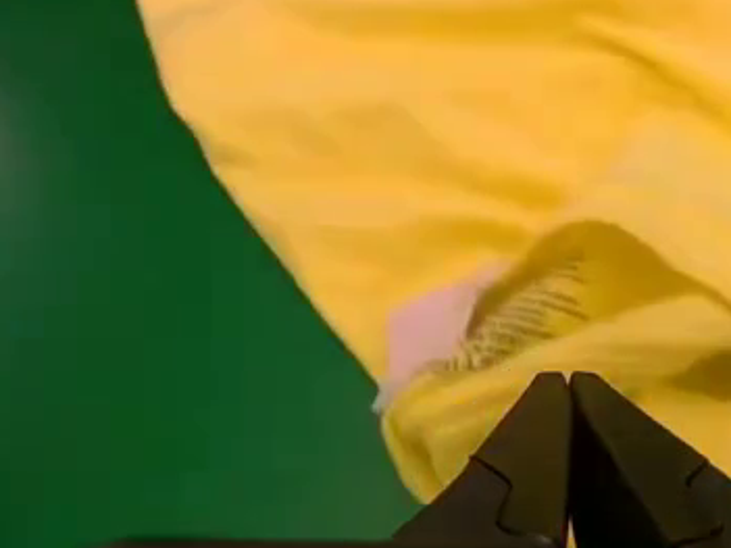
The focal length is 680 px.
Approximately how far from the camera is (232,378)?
0.744 feet

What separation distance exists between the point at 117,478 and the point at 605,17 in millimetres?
211

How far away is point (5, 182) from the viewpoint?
299mm

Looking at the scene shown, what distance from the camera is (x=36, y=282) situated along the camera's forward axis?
26.8 cm

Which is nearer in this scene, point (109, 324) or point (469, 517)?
point (469, 517)

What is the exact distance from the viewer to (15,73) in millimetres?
333

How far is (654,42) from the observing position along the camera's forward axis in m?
0.20

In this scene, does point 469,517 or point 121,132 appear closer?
point 469,517

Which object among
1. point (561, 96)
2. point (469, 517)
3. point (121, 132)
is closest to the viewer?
point (469, 517)

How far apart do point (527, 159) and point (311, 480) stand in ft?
0.38

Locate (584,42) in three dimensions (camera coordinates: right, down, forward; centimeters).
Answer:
(7.1, -7.5, 21.0)

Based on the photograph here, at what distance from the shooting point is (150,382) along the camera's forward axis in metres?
0.23

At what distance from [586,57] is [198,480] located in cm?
17.9

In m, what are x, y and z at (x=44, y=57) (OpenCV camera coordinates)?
(-0.142, -0.098, 0.334)

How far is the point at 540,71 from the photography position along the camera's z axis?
0.21 m

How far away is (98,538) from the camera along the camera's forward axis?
213 millimetres

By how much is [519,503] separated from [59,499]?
0.651 ft
